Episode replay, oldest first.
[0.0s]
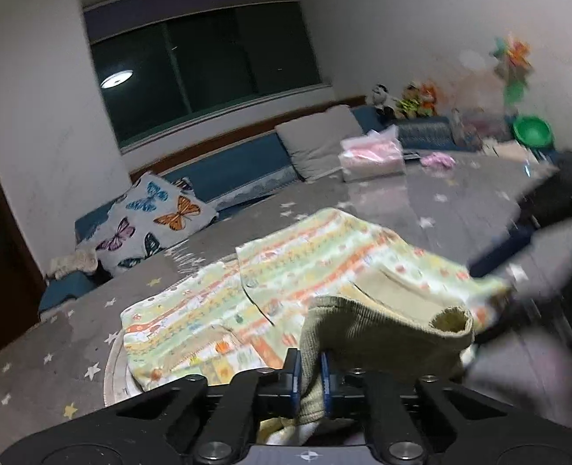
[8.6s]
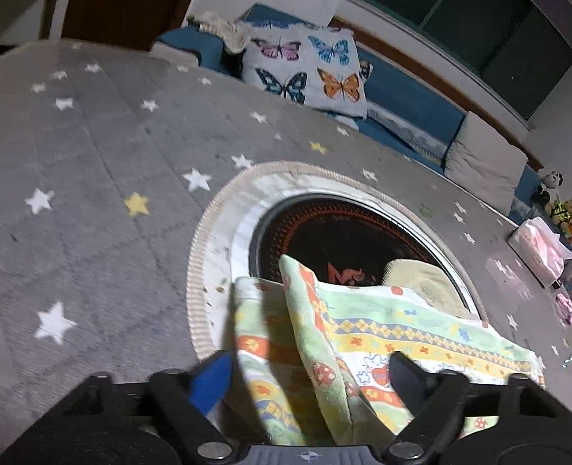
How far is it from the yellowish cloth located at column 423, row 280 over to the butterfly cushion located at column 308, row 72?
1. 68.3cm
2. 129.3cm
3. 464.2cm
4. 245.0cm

2. 129.3cm

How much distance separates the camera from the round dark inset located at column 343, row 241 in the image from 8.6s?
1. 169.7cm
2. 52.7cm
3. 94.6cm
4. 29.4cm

4. 29.4cm

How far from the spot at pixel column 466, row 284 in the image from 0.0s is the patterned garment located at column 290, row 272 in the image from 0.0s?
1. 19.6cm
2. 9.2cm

1. 19.6cm

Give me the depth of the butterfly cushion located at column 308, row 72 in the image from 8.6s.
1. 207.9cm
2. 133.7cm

2. 133.7cm

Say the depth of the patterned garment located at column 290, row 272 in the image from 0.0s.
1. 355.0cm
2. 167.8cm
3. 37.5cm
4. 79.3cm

3. 37.5cm

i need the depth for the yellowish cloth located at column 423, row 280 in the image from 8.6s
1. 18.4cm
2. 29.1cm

2. 29.1cm

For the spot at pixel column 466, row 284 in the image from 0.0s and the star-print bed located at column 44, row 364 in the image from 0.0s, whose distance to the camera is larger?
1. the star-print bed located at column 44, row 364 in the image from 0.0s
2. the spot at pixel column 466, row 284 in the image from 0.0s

1. the star-print bed located at column 44, row 364 in the image from 0.0s

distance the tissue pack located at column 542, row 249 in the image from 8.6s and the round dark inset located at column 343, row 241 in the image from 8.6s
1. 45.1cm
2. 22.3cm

1. 45.1cm

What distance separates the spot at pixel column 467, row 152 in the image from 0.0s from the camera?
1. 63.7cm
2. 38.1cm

1. 63.7cm

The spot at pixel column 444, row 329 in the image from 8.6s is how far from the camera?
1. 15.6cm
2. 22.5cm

2. 22.5cm

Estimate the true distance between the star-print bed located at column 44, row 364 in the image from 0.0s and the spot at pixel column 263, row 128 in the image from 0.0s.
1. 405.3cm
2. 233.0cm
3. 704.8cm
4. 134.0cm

2. 233.0cm

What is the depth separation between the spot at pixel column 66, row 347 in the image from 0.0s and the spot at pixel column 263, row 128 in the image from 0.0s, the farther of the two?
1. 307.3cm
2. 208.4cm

2. 208.4cm

